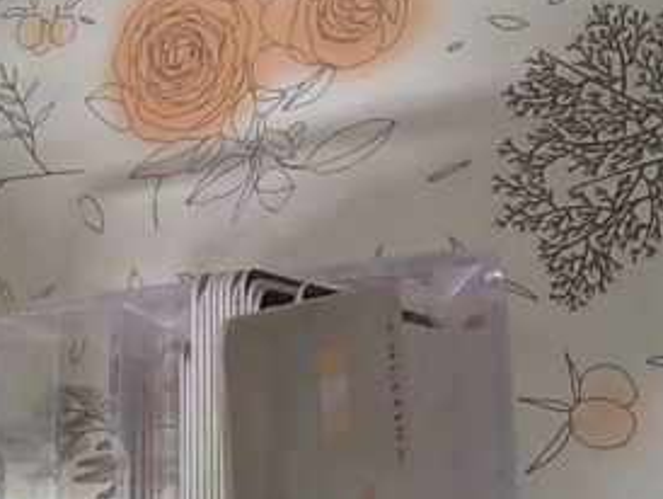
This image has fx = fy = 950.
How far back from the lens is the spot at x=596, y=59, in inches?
That's 7.3 inches.
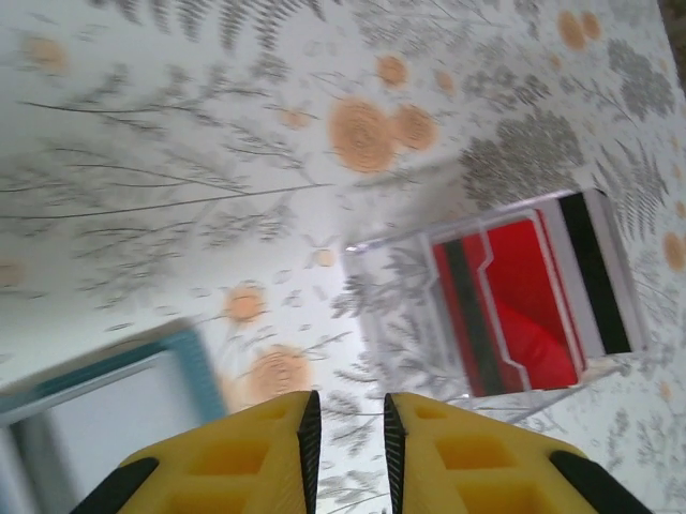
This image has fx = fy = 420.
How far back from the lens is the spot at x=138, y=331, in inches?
That's 6.7 inches.
